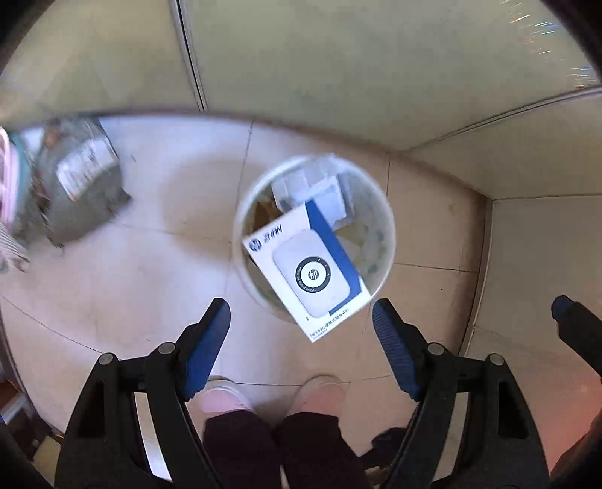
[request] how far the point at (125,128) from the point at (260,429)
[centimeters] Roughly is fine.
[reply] Around 60 centimeters
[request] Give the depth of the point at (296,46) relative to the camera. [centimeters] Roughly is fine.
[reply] Around 16 centimeters
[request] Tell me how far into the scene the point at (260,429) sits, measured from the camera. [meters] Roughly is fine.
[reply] Around 0.31 meters
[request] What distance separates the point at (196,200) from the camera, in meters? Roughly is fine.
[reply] Around 0.34 meters
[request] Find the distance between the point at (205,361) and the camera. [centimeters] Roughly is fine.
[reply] Around 8 centimeters
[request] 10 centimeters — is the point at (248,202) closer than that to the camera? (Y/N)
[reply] N
